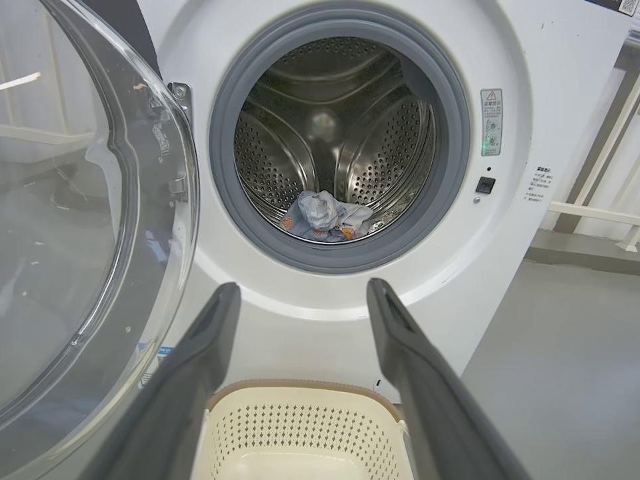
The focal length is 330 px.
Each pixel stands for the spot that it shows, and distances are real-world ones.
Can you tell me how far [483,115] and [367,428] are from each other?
44.9 cm

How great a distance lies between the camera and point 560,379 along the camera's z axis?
75.2cm

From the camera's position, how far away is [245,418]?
47.0 cm

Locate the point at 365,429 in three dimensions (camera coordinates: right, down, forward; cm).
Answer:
(6.6, 27.7, 47.9)

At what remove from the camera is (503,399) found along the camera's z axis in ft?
2.193

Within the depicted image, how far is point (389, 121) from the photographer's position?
2.059ft

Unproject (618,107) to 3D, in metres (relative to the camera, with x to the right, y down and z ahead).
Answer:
(0.899, -0.398, 0.948)

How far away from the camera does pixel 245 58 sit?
0.326 m

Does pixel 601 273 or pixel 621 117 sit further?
pixel 601 273

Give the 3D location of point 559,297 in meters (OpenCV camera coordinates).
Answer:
(0.817, 0.195, 1.112)

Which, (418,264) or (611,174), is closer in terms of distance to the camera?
(418,264)

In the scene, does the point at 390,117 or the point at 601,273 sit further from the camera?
the point at 601,273

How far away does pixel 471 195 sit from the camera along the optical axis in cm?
42.5

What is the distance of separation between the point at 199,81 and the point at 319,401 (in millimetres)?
449

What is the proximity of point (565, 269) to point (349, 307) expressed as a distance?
110.1 centimetres

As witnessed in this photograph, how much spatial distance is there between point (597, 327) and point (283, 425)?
3.353 ft

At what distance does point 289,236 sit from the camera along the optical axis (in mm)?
487

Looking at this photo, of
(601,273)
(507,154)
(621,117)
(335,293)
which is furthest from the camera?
(601,273)

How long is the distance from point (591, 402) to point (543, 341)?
0.628 ft

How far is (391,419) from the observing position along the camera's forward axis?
0.449 m

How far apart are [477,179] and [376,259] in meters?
0.168

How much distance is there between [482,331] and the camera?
51.7 centimetres

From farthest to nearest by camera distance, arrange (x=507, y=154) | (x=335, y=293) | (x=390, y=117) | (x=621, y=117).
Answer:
(x=621, y=117) > (x=390, y=117) > (x=335, y=293) > (x=507, y=154)
